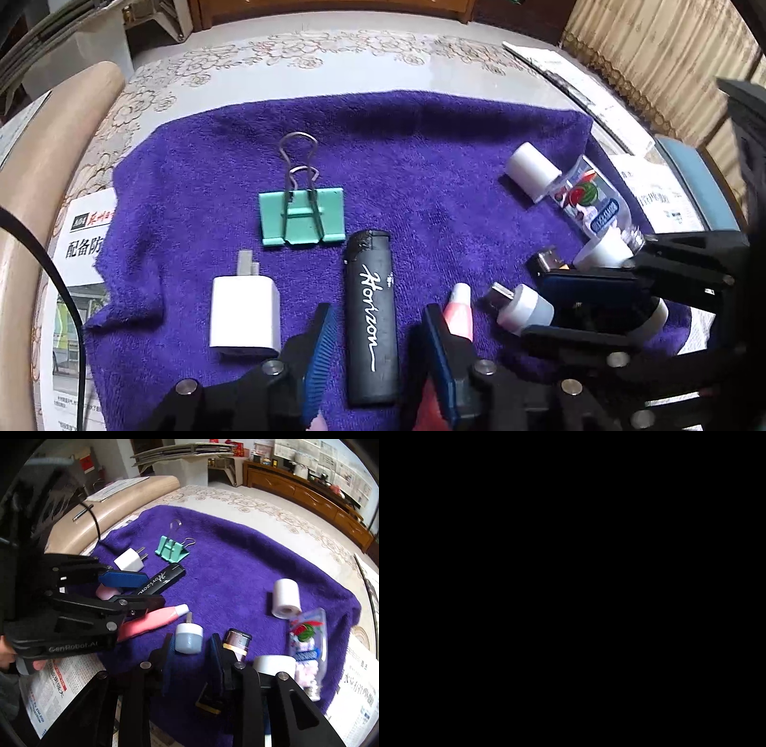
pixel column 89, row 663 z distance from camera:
5.1 inches
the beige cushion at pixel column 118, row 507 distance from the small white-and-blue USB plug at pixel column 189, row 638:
13.9 inches
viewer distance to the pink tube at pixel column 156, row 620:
5.3 inches
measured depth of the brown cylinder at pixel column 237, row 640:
4.6 inches
